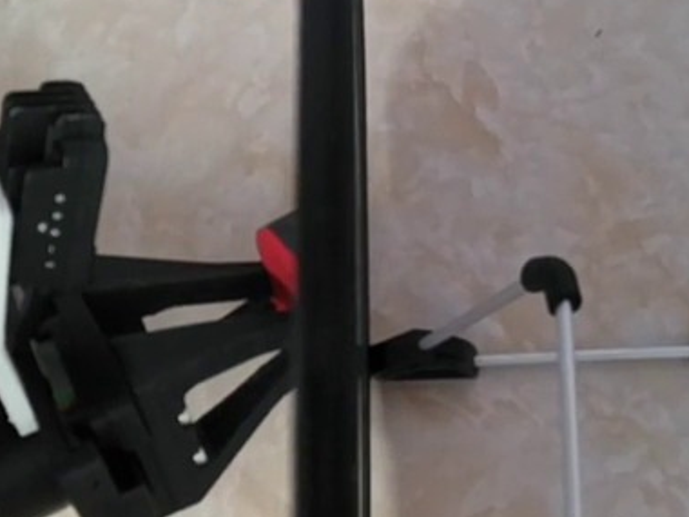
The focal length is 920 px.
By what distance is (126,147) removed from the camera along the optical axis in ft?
1.547

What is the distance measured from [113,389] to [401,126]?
0.217 meters

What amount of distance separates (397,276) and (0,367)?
8.04 inches

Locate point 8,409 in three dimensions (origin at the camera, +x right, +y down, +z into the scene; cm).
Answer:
(-9.4, 4.2, 24.8)

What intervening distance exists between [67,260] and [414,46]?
0.248m

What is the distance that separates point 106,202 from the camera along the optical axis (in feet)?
1.526

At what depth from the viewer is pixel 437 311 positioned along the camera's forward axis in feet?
1.299

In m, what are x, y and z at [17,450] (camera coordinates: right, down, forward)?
(-0.097, 0.057, 0.262)

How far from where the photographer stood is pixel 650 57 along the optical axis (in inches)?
15.80

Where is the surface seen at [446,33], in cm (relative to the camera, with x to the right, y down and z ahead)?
(4.9, -10.7, 43.5)

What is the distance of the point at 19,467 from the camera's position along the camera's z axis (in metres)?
0.263

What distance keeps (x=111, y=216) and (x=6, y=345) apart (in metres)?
0.229

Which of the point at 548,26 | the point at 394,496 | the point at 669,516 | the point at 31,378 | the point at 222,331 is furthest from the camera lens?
the point at 548,26

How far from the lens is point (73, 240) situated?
0.777ft

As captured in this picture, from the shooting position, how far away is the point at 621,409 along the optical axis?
361 mm

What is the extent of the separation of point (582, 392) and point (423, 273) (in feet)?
0.282

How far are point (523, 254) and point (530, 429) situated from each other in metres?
0.074

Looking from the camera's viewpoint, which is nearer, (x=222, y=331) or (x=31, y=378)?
(x=31, y=378)

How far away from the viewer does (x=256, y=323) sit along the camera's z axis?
0.291m

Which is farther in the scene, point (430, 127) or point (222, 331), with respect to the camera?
point (430, 127)

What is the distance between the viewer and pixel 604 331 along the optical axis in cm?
37.2

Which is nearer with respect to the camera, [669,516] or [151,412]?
[151,412]

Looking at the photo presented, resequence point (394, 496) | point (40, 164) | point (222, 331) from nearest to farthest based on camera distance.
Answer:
point (40, 164), point (222, 331), point (394, 496)
